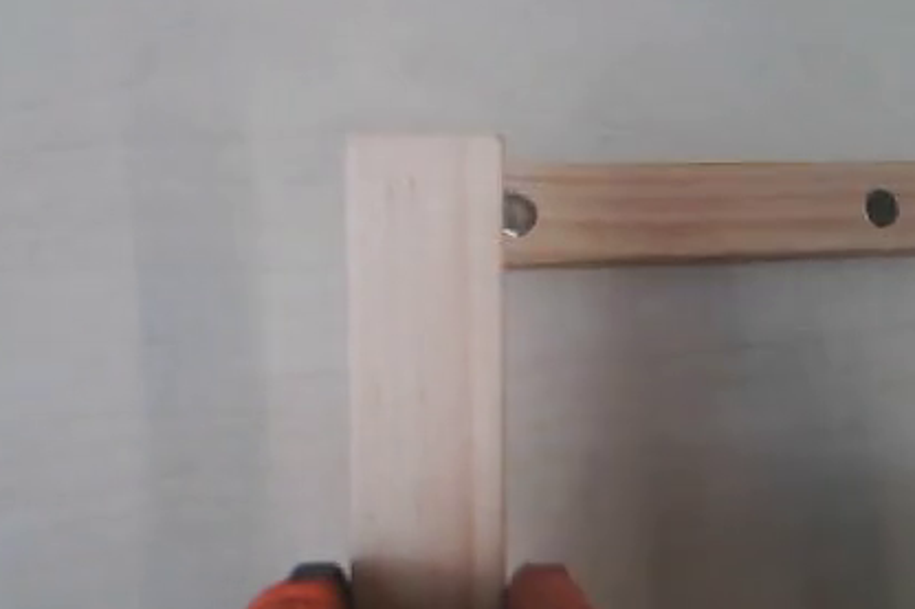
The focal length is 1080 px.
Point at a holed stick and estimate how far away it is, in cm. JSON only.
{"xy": [733, 212], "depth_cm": 20.6}
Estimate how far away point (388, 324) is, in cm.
10.9
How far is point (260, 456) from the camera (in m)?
0.182
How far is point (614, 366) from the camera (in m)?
0.199
